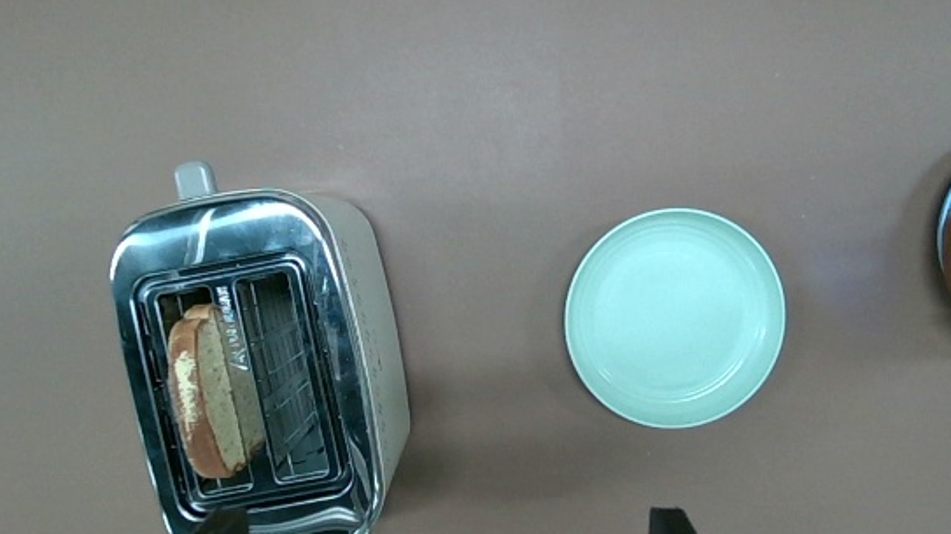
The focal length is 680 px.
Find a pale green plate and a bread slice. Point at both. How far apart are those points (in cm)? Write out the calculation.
Pale green plate: pixel (676, 295), depth: about 61.8 cm
Bread slice: pixel (214, 398), depth: about 40.7 cm
Difference in the image plane: about 33.9 cm
Depth difference = 61.8 - 40.7 = 21.1 cm
Straight-line distance = sqrt(difference in the image plane^2 + depth difference^2) = sqrt(33.9^2 + 21.1^2) = 39.9 cm
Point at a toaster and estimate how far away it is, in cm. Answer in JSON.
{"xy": [288, 263], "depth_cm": 43.7}
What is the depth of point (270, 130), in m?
0.609
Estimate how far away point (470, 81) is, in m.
0.608
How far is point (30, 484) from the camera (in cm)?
63.1
